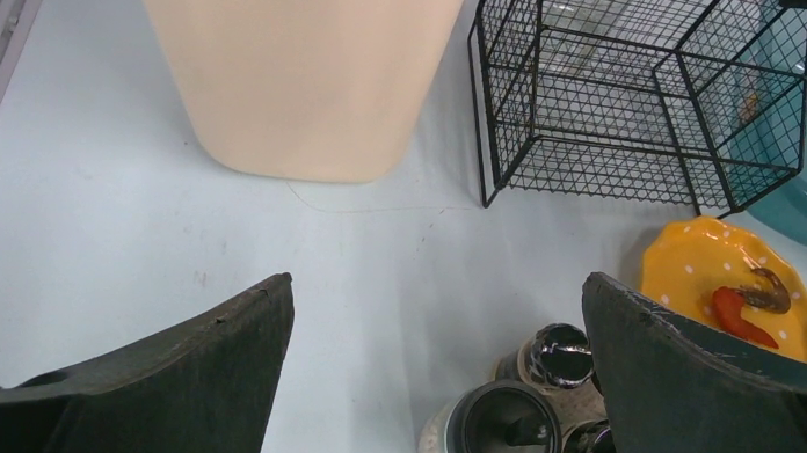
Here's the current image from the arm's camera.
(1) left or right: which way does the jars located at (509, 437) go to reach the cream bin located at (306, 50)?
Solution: Left.
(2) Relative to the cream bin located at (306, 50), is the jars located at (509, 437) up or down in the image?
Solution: Down.
